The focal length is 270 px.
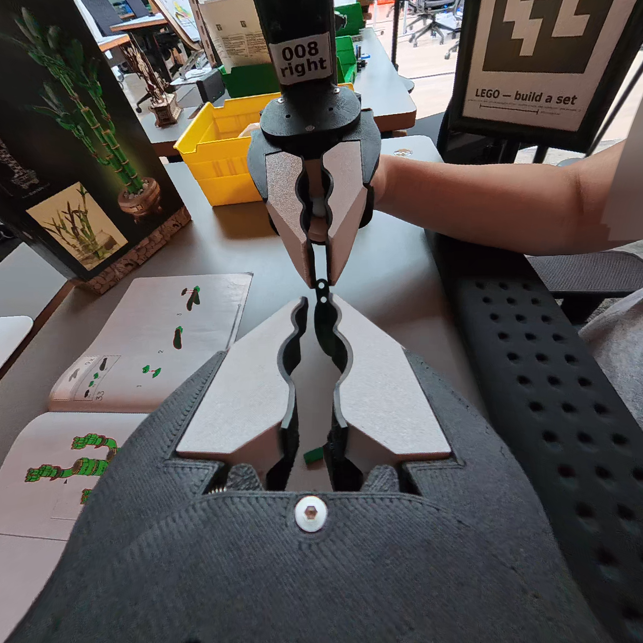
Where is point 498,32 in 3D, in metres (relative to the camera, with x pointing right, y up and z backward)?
(0.270, 0.442, -0.426)

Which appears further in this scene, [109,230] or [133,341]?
[109,230]

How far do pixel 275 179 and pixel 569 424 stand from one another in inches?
10.53

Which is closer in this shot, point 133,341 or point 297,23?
point 297,23

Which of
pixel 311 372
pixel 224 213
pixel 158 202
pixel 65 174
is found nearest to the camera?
pixel 311 372

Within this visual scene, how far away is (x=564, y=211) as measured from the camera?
267 millimetres

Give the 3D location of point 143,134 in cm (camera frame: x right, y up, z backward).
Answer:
(-24.0, 25.1, -36.9)

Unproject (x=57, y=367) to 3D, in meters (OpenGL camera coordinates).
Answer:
(-0.299, -0.051, -0.307)

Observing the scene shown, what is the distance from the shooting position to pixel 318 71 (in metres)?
0.194

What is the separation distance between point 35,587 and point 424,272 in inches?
17.16

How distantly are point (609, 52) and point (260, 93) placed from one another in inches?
24.37

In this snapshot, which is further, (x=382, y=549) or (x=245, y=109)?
(x=245, y=109)

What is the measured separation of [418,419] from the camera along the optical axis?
0.072 m

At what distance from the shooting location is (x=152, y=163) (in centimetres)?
38.7

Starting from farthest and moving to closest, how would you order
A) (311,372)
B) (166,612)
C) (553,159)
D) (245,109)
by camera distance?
(553,159)
(245,109)
(311,372)
(166,612)

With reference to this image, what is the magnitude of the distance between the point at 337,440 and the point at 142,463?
0.156 ft

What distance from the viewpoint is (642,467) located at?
18.1 cm

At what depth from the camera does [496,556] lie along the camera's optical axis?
0.045 metres

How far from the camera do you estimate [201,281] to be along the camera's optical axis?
1.221ft

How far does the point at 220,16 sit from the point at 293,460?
82.0 cm

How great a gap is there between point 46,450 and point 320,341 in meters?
0.277

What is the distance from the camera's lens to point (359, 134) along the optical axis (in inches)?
7.29

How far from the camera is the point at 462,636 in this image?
3.8 cm
